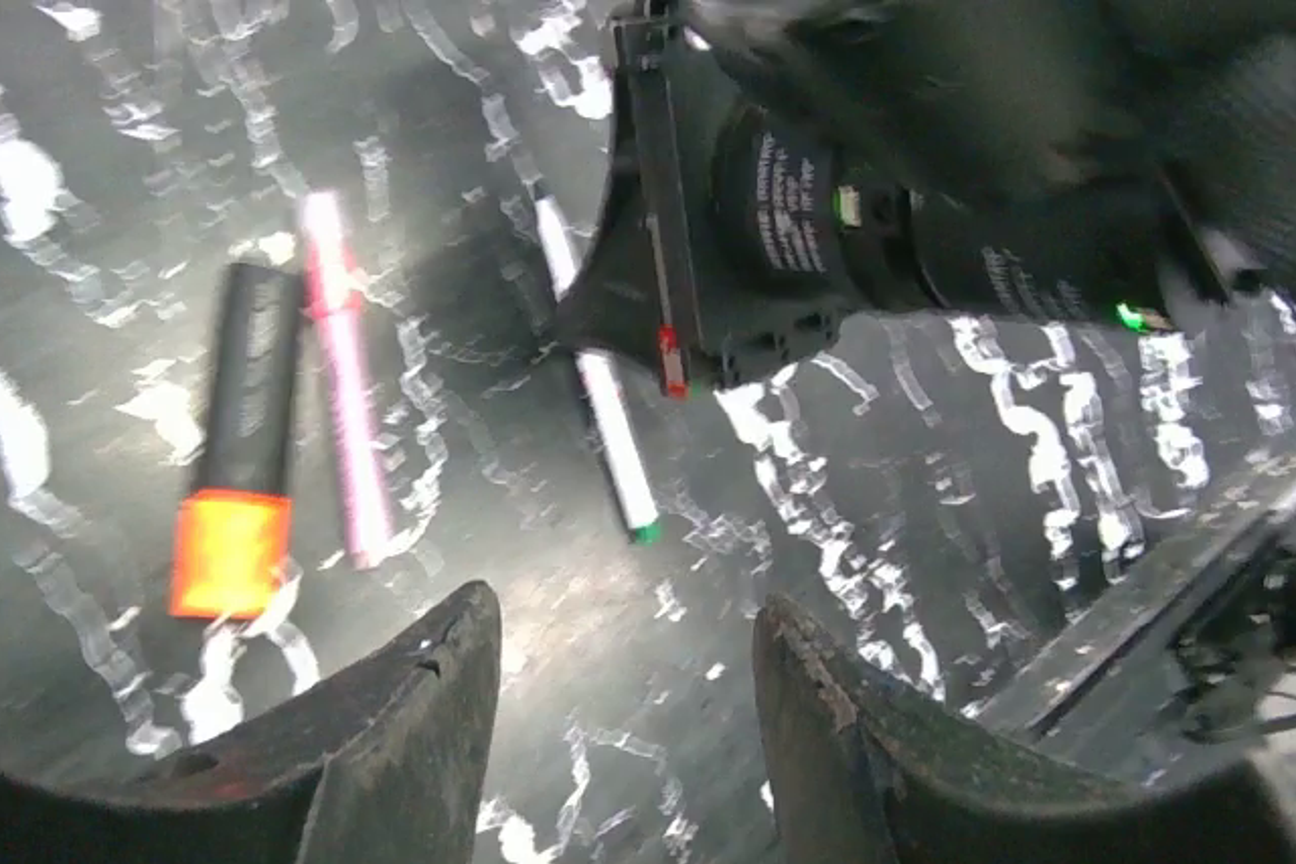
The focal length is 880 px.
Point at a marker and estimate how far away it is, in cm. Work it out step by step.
Position in the image: (237, 506)
Edges: (224, 616), (259, 266)
Span in pixels = √((259 − 224)² + (616 − 266)²) = 352 px
Physical span ≈ 10.5 cm
Depth = focal length × physical span / span in pixels = 880 × 10.5 / 352 = 26.2 cm
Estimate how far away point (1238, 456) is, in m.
0.513
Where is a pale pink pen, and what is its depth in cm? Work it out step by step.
Position in the image: (333, 292)
Edges: (320, 193), (372, 565)
Span in pixels = √((372 − 320)² + (565 − 193)²) = 376 px
Physical span ≈ 12.3 cm
Depth = focal length × physical span / span in pixels = 880 × 12.3 / 376 = 28.8 cm
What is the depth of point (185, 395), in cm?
26.4
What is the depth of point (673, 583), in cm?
33.8
